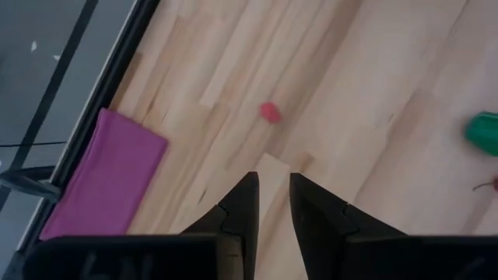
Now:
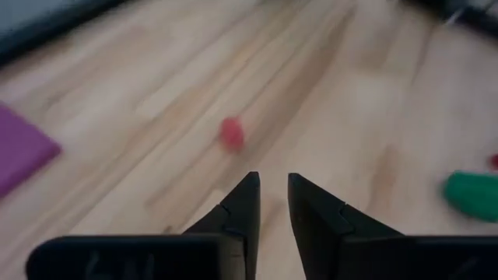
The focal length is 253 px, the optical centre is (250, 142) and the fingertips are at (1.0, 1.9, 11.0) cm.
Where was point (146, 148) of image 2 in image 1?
[215, 130]
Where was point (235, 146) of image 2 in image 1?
[274, 119]
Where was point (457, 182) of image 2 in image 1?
[479, 126]
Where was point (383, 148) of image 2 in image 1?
[410, 91]
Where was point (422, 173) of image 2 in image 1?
[446, 113]
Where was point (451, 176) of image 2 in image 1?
[475, 119]
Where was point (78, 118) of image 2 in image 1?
[169, 116]
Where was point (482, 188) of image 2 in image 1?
out of view
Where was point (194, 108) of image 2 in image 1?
[239, 90]
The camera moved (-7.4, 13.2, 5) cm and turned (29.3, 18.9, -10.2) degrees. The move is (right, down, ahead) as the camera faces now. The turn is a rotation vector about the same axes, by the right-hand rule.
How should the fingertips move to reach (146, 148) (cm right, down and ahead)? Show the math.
Same point in image 1: (215, 130)
Lens distortion: small
Corrected for the turn = (215, 130) rotated by (-29.3, -18.9, 10.2) degrees = (101, 259)
Disparity in y = 259 - 148 = 111 px
Pixels from centre = 259 - 142 = 117 px
Depth = (focal length * move down - pixels from centre * move ahead) / disparity = (253 * 13.2 - 117 * 5) / 111 = (3339.6 - 585) / 111 = 2754.6 / 111 = 24.8 cm
Right of the camera = (x - centre x) * depth / focal length = (146 - 250) * 24.8 / 253 = -10.2 cm
Down from the camera = (y - centre y) * depth / focal length = (148 - 142) * 24.8 / 253 = 0.6 cm
From the fingertips = (right, down, depth) - fingertips = (-10.2, 0.6, 24.8) - (1.0, 1.9, 11.0) = (-11.2, -1.3, 13.8) cm
If I closed now, would that point be between the fingertips? no
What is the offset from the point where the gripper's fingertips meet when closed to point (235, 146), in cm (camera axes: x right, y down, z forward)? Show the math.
Same point in image 1: (274, 119)
Lens distortion: small
Corrected for the turn = (274, 119) rotated by (-29.3, -18.9, 10.2) degrees = (177, 254)
Disparity in y = 254 - 146 = 108 px
Pixels from centre = 254 - 142 = 112 px
Depth = (focal length * move down - pixels from centre * move ahead) / disparity = (253 * 13.2 - 112 * 5) / 108 = (3339.6 - 560) / 108 = 2779.6 / 108 = 25.7 cm
Right of the camera = (x - centre x) * depth / focal length = (235 - 250) * 25.7 / 253 = -1.5 cm
Down from the camera = (y - centre y) * depth / focal length = (146 - 142) * 25.7 / 253 = 0.4 cm
From the fingertips = (right, down, depth) - fingertips = (-1.5, 0.4, 25.7) - (1.0, 1.9, 11.0) = (-2.5, -1.5, 14.7) cm
If I closed now, would that point be between the fingertips? no
